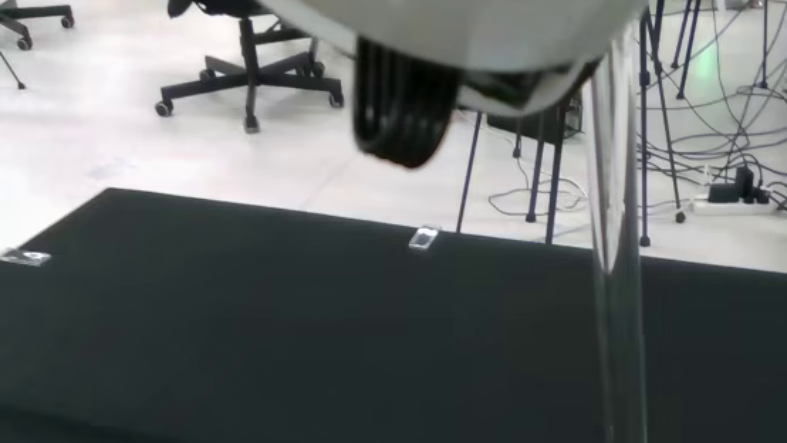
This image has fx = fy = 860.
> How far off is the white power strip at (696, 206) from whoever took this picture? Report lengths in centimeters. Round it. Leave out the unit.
258
